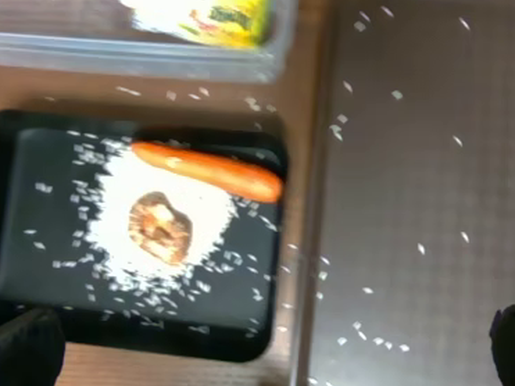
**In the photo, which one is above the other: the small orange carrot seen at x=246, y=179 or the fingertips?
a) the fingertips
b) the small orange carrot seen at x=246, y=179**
b

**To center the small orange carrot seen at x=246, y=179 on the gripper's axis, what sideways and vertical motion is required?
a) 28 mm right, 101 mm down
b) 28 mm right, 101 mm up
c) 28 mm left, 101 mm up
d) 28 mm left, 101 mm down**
d

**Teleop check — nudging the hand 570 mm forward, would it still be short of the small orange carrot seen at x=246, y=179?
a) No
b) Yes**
a

